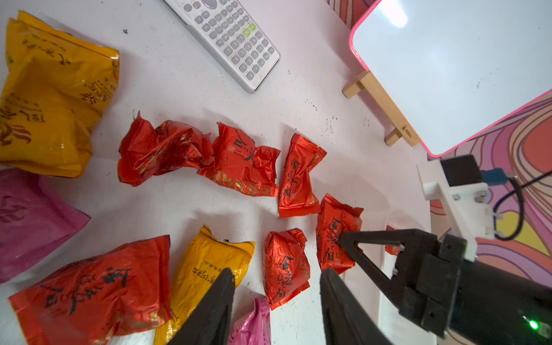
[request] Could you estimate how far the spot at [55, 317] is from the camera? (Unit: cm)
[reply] 11.8
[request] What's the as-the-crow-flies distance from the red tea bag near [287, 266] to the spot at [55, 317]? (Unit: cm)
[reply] 16.7
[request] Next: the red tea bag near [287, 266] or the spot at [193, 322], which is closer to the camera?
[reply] spot at [193, 322]
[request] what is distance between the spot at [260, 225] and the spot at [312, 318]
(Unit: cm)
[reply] 13.8
